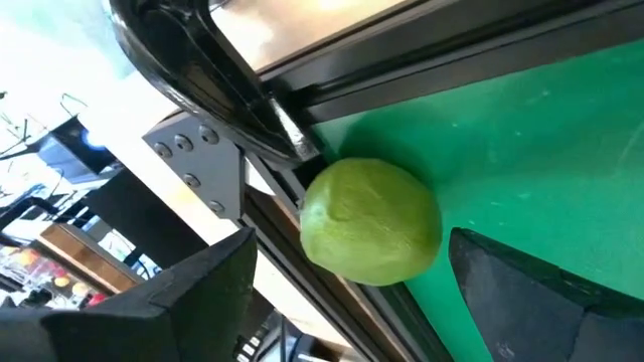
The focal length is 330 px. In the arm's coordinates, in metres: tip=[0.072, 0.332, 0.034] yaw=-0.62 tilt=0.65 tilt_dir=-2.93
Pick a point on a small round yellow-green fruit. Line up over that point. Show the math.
Small round yellow-green fruit: at (371, 221)
Going straight down, the gripper lands at: (355, 240)
Offset right in the image ≈ 0.004 m
Offset up in the image ≈ 0.010 m
Image right, in the arm's axes = (cos(yaw), sin(yaw)) = (cos(-0.62), sin(-0.62)) = (0.814, -0.581)
Image up, in the arm's axes = (-sin(yaw), cos(yaw)) = (0.581, 0.814)
Move = offset right · image right + offset up · image up = 0.004 · (0.814, -0.581) + 0.010 · (0.581, 0.814) = (0.009, 0.006) m
New position = tip + move = (0.072, 0.332) + (0.009, 0.006) = (0.081, 0.338) m
Length of the move = √(0.009² + 0.006²) = 0.011 m
Lined up before moving (within 0.02 m)? 0.011 < 0.02, so yes
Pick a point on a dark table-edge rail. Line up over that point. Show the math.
Dark table-edge rail: at (342, 97)
Going straight down, the gripper lands at: (355, 240)
Offset right in the image ≈ -0.015 m
Offset up in the image ≈ 0.041 m
Image right, in the arm's axes = (cos(yaw), sin(yaw)) = (cos(-0.62), sin(-0.62)) = (0.814, -0.581)
Image up, in the arm's axes = (-sin(yaw), cos(yaw)) = (0.581, 0.814)
Move = offset right · image right + offset up · image up = -0.015 · (0.814, -0.581) + 0.041 · (0.581, 0.814) = (0.012, 0.042) m
New position = tip + move = (0.072, 0.332) + (0.012, 0.042) = (0.084, 0.374) m
Length of the move = √(0.012² + 0.042²) = 0.044 m
Lined up before moving (within 0.02 m)? 0.044 ≥ 0.02, so no
